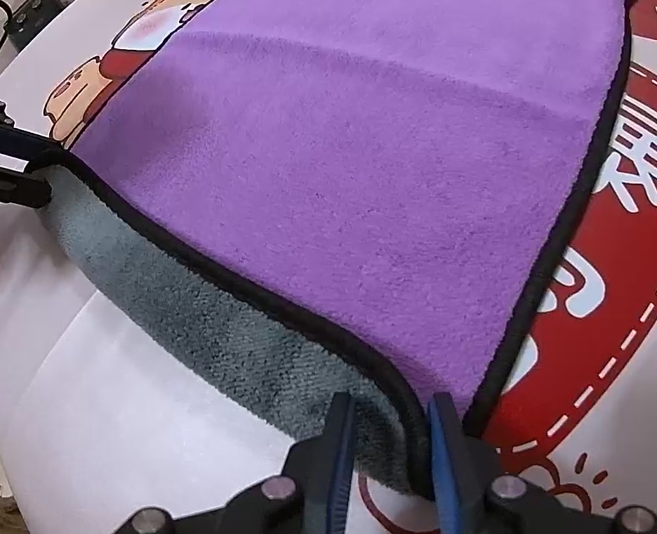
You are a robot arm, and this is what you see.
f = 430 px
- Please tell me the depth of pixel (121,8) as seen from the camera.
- Depth: 361 mm.
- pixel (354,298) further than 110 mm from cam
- yes
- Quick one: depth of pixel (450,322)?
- 139 mm.
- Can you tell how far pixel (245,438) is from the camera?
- Close to 145 mm.
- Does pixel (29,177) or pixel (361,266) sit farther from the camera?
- I'd go with pixel (29,177).
